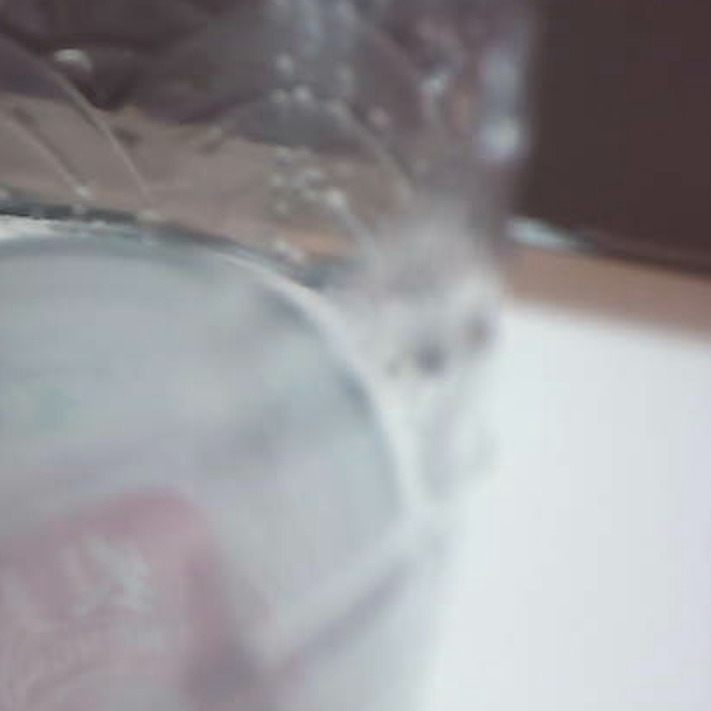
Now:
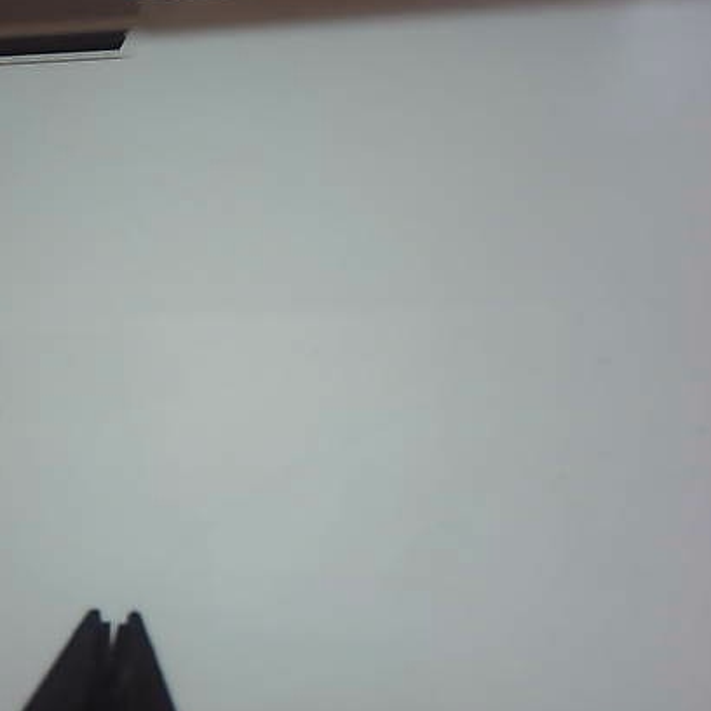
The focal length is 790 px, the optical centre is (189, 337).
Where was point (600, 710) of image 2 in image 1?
out of view
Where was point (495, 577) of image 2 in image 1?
out of view
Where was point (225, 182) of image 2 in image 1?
out of view
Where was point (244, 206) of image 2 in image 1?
out of view
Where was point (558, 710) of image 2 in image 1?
out of view
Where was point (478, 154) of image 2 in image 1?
out of view
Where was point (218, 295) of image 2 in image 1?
out of view
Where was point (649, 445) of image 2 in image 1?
out of view
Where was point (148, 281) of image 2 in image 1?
out of view
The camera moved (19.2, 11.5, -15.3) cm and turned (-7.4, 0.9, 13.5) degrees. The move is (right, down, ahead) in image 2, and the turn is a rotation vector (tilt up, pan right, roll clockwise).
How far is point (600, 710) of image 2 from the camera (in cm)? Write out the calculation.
Same point in image 1: out of view, so can't triangulate
Depth ≈ 19.0 cm
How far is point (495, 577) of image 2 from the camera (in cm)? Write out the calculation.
Same point in image 1: out of view, so can't triangulate
Depth ≈ 22.1 cm
